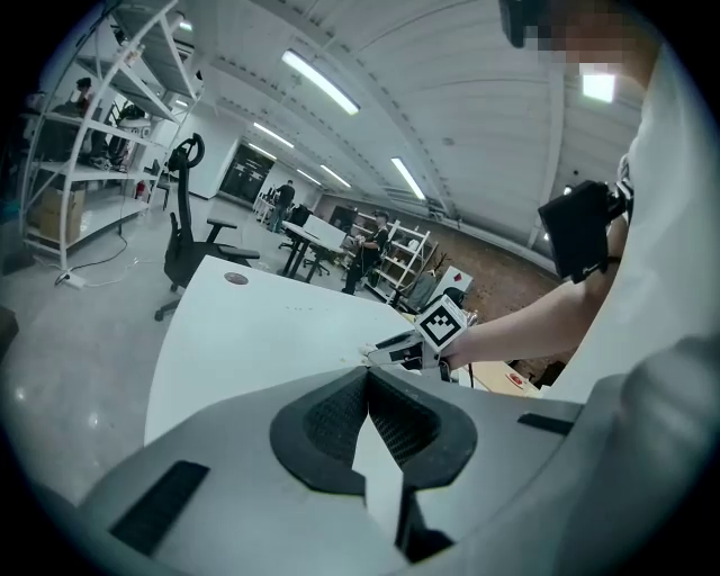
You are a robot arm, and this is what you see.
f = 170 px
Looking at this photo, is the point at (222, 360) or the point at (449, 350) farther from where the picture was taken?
My answer is the point at (449, 350).
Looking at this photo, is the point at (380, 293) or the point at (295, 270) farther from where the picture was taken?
My answer is the point at (380, 293).
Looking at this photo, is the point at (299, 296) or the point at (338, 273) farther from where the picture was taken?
My answer is the point at (338, 273).
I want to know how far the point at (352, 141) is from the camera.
Roughly 306 cm.
